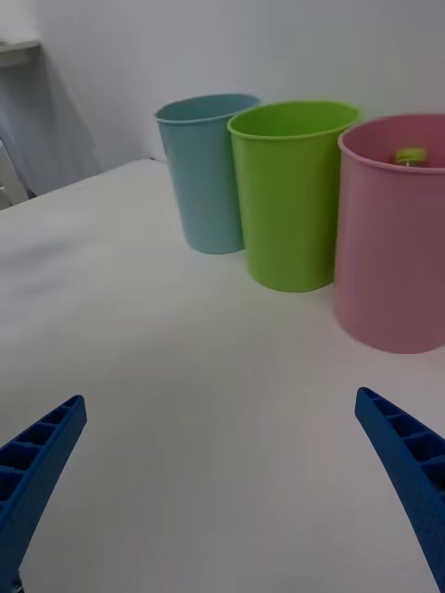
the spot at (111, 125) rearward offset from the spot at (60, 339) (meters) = 0.627
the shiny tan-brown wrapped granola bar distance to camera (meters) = Shiny tan-brown wrapped granola bar not visible
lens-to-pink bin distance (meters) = 0.339
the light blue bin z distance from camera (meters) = 0.545
